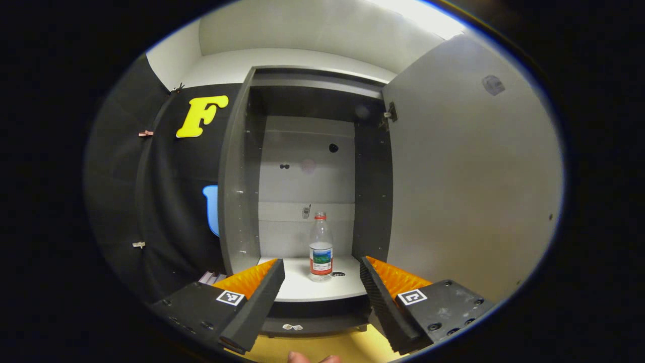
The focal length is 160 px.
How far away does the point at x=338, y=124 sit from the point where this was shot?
0.64m
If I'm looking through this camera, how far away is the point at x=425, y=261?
0.21m
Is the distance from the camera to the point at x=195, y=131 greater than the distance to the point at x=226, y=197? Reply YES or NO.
YES
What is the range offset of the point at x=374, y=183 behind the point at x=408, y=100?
0.18m
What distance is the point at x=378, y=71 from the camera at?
1.03m
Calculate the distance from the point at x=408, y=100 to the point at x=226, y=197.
0.44m
